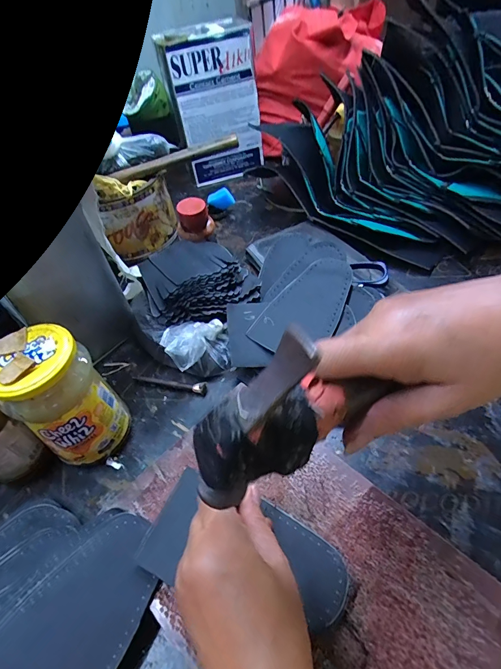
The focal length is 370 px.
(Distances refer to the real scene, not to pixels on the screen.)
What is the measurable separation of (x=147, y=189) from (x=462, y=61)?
0.441 metres

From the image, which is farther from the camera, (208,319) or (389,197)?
(389,197)

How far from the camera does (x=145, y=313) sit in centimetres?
44.1

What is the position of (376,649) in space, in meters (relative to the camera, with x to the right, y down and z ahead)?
(0.081, 0.202, 0.237)

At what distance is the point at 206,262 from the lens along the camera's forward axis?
439 mm

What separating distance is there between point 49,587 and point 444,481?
12.77 inches

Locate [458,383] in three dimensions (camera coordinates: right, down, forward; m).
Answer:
(0.103, 0.024, 0.183)

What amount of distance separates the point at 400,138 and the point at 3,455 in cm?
61.4

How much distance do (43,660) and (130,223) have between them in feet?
1.606

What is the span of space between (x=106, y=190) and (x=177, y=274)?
20.7cm

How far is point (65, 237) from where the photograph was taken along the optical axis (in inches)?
14.62

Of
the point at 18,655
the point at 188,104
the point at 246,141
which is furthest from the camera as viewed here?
the point at 246,141

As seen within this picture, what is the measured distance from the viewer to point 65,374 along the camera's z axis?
30.0 centimetres

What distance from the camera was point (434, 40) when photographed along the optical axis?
47.0cm

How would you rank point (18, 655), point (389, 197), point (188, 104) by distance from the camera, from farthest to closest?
1. point (188, 104)
2. point (389, 197)
3. point (18, 655)

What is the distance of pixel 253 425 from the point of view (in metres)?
0.161

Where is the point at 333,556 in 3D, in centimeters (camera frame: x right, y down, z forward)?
(6.0, 16.1, 26.7)

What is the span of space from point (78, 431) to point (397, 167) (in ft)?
1.778

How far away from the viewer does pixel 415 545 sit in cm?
27.1

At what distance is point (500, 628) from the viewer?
236 millimetres

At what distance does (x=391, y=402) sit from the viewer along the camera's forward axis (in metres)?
0.198

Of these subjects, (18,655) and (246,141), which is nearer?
(18,655)

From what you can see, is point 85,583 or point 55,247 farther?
point 55,247
